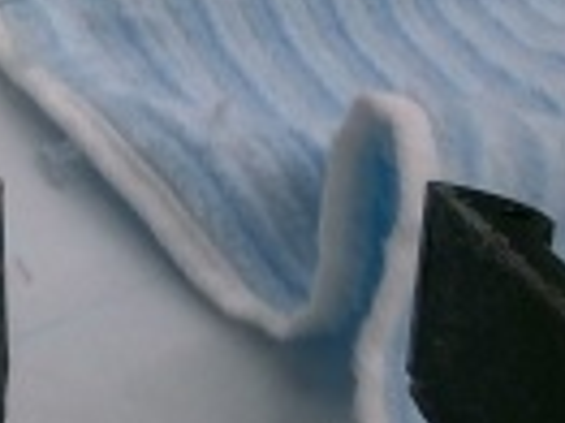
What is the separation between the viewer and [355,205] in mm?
177

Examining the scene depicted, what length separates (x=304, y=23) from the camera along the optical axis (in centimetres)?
23.5

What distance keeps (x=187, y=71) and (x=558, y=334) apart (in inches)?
5.71

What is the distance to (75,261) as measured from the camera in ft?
0.544

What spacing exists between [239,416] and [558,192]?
9.0 centimetres

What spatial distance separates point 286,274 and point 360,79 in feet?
0.224

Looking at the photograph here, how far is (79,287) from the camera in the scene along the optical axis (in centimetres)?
16.3

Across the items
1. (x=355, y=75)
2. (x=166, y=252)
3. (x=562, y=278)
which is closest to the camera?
(x=562, y=278)

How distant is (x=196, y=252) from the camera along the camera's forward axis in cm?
17.7

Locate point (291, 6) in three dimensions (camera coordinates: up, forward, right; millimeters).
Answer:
(51, 235, 1)

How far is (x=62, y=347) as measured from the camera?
0.153 m

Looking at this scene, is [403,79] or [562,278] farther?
[403,79]

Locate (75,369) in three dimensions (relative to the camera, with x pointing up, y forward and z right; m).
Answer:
(-0.026, 0.151, -0.034)

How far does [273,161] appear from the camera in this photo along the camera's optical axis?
18.9cm

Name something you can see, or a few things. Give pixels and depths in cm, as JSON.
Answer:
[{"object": "white-edged ridge", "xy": [368, 200], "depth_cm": 17.7}]

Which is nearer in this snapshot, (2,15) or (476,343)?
(476,343)

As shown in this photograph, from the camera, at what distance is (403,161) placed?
171mm

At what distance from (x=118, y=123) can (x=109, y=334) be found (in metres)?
0.048
